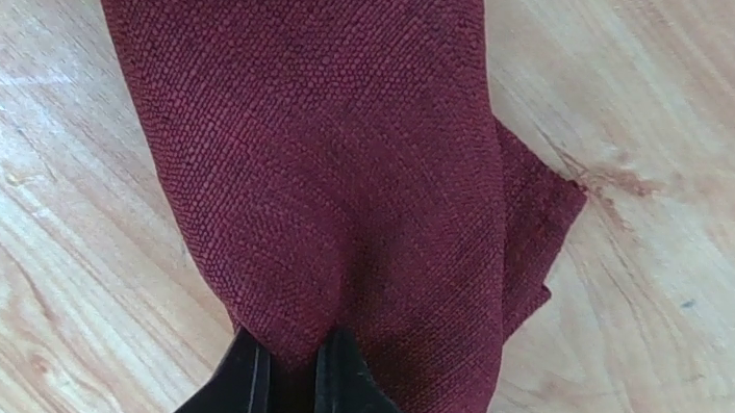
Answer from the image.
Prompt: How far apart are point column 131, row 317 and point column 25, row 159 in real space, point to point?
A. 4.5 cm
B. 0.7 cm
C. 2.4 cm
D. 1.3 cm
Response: A

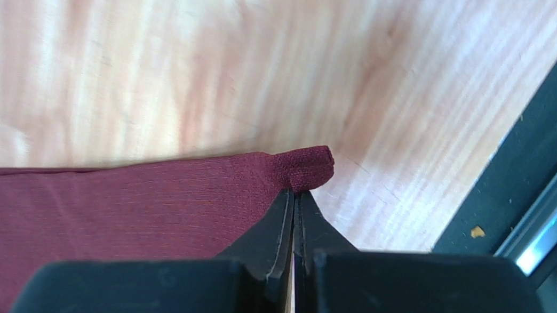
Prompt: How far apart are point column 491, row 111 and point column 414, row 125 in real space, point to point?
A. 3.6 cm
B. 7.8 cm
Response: A

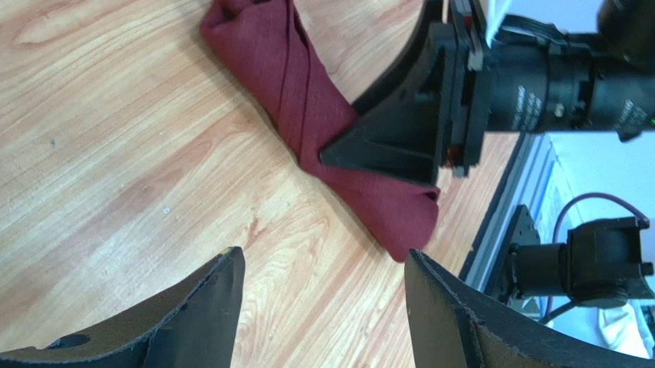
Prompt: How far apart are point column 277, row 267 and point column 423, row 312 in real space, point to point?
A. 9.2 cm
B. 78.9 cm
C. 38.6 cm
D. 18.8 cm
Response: D

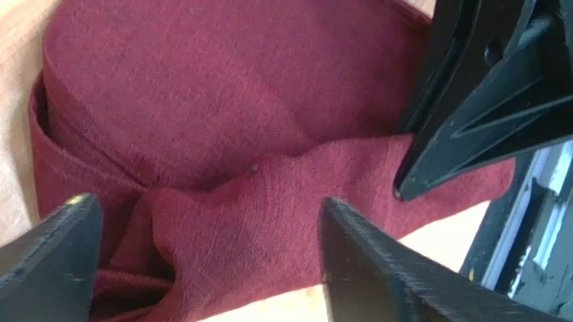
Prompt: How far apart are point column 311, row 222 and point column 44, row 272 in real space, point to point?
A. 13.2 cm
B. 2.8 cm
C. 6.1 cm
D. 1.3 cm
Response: A

